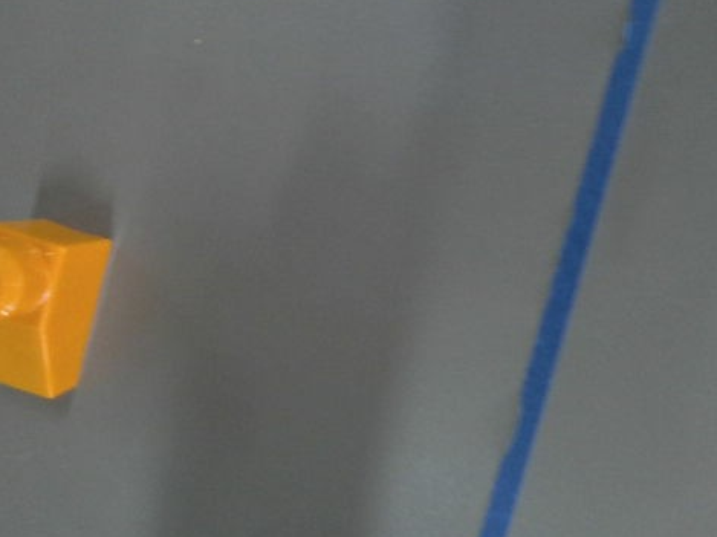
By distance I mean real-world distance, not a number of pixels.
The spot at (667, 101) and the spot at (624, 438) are 12.9 centimeters apart.
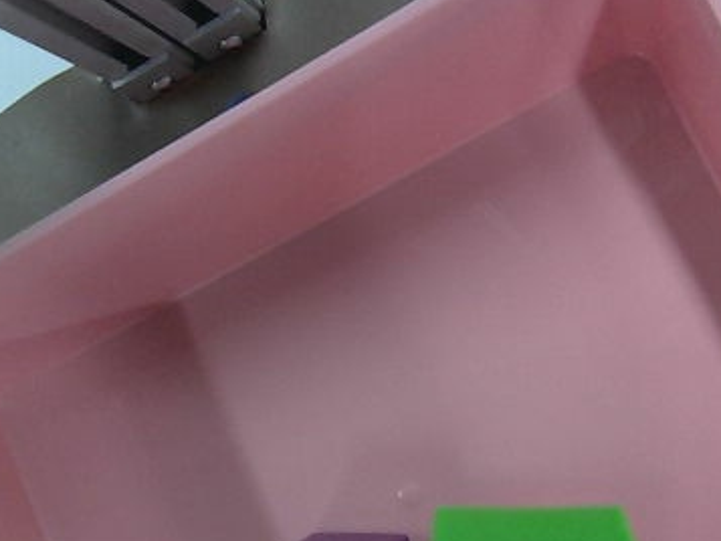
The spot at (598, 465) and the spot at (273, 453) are 12.6 centimeters apart.
